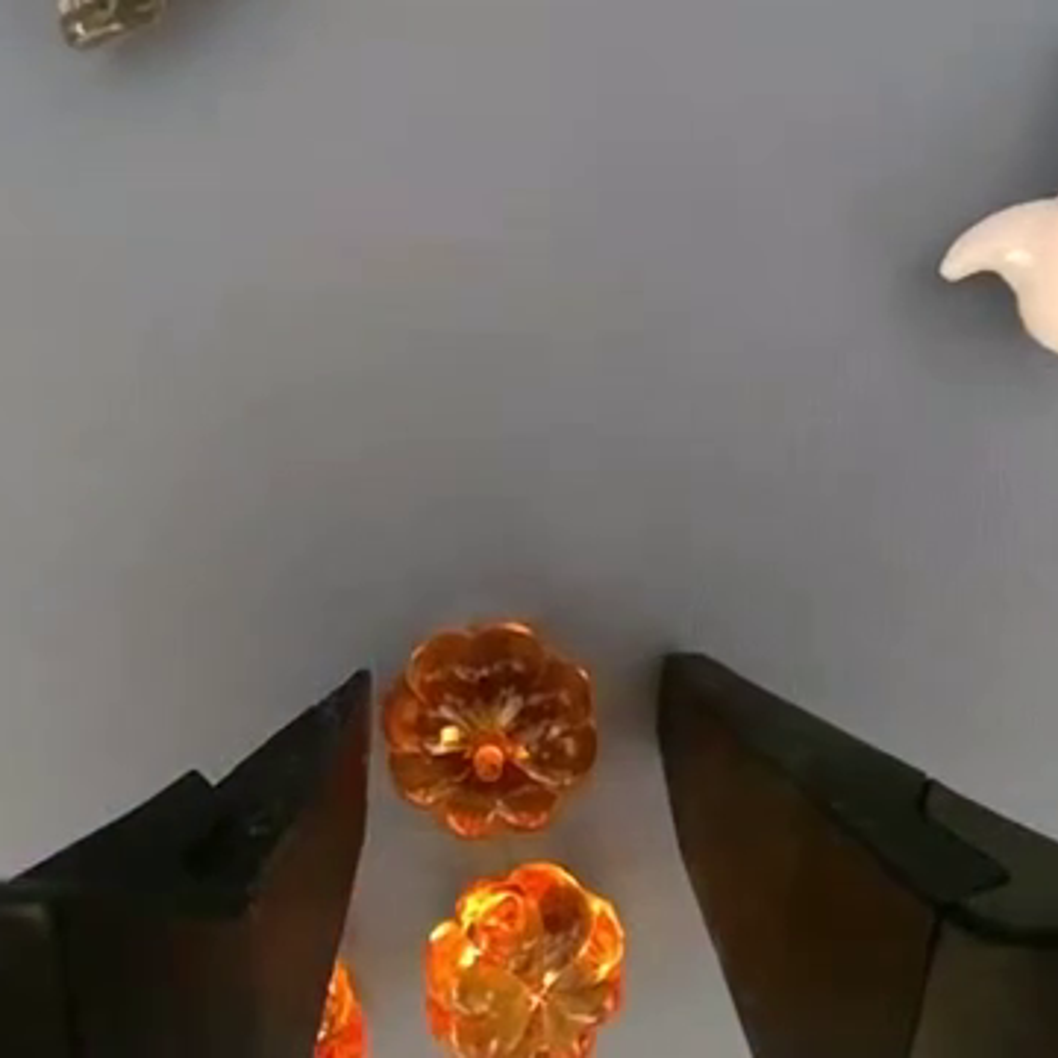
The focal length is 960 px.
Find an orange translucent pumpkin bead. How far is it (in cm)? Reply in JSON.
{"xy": [530, 941], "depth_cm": 9.9}
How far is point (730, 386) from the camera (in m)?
0.095
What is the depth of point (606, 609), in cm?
10.0
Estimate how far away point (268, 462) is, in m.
0.100
